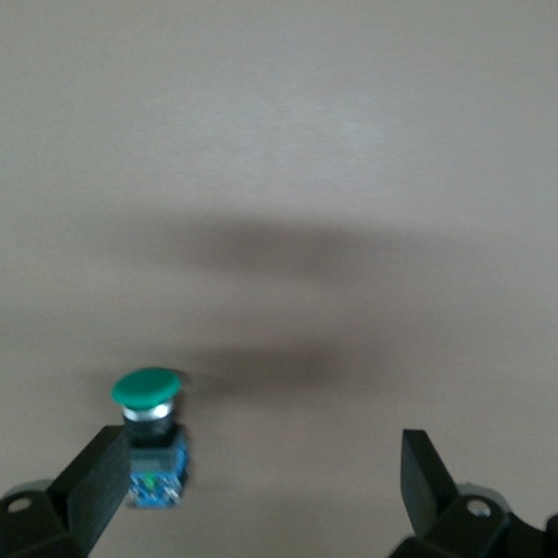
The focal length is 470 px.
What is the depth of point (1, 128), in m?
0.265
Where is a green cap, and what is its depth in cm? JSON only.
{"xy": [146, 389], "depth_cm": 27.0}
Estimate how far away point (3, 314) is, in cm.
28.5
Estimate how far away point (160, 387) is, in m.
0.271
